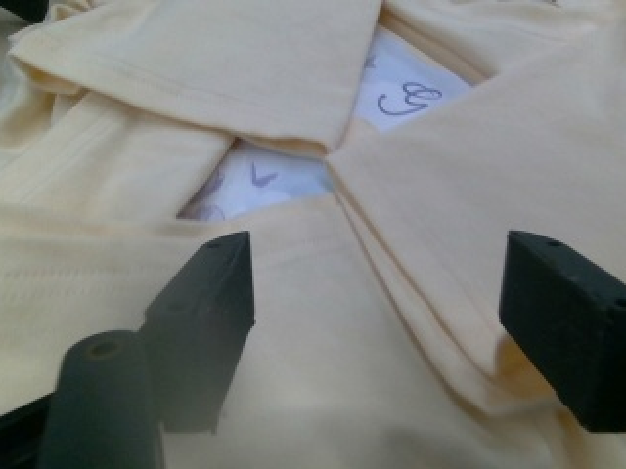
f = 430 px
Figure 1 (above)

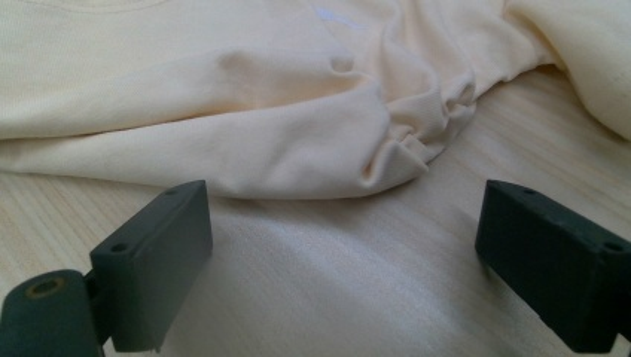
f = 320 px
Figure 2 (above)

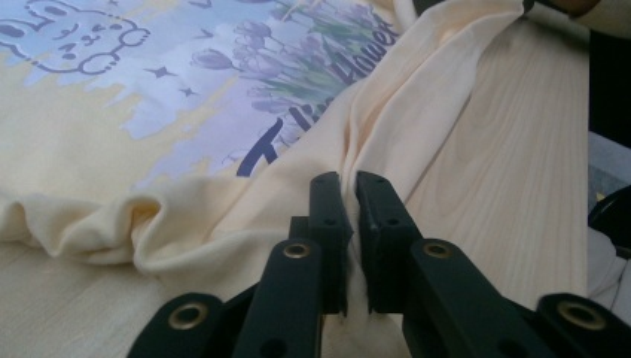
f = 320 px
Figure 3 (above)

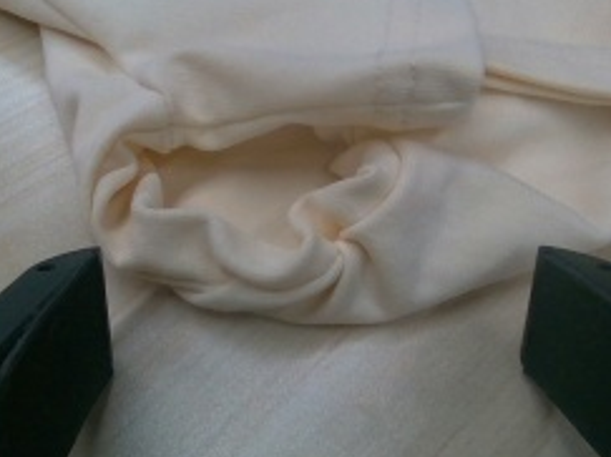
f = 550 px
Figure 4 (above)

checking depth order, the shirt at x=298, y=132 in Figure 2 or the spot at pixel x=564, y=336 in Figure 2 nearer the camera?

the spot at pixel x=564, y=336 in Figure 2

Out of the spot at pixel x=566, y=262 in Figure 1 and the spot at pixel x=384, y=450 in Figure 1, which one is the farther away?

the spot at pixel x=384, y=450 in Figure 1

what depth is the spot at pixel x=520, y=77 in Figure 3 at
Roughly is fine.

10 inches

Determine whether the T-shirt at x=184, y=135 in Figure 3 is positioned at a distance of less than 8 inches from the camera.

yes

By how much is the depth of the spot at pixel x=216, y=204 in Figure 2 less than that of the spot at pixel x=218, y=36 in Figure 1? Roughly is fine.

4 inches

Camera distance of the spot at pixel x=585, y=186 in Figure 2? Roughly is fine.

4 inches

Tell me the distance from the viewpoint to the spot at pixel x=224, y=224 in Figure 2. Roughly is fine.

4 inches

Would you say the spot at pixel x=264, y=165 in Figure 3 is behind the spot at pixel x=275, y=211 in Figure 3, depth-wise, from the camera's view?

yes

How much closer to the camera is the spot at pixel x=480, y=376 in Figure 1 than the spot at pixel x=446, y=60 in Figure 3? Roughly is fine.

3 inches

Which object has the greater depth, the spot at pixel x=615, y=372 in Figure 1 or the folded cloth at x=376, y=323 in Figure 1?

the folded cloth at x=376, y=323 in Figure 1

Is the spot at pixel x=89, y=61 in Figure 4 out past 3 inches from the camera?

yes

